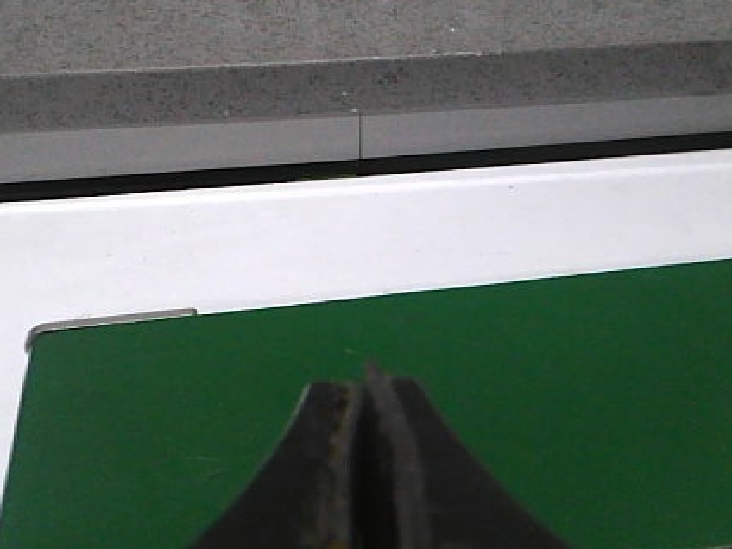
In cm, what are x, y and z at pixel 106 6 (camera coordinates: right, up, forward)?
(-17.9, 18.5, 57.7)

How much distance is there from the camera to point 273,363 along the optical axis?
390 millimetres

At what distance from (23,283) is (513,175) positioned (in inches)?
13.18

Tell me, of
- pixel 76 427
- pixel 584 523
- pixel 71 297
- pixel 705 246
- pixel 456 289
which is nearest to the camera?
pixel 584 523

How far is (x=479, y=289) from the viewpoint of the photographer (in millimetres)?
424

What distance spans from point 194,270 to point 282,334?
5.84 inches

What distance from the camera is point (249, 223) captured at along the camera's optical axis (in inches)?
22.18

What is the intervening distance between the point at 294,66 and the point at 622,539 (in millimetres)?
338

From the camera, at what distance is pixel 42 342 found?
1.297 ft

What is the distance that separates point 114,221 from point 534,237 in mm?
278

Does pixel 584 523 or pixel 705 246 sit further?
pixel 705 246

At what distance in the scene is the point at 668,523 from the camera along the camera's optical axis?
1.093 feet

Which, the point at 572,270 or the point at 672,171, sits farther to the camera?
the point at 672,171

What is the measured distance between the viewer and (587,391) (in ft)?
1.243

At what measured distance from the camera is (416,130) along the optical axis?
58.7 centimetres

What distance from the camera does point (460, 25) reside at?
1.849 feet

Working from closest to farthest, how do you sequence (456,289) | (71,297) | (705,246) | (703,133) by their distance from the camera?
1. (456,289)
2. (71,297)
3. (705,246)
4. (703,133)

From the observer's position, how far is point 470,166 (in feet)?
2.014

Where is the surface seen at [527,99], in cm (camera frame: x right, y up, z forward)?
(10.9, 11.9, 57.1)

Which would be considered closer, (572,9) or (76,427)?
(76,427)

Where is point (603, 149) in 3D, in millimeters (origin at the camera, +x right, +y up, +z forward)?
(175, 92, 623)

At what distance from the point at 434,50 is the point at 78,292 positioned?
10.58 inches

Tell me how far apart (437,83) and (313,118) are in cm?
8.6
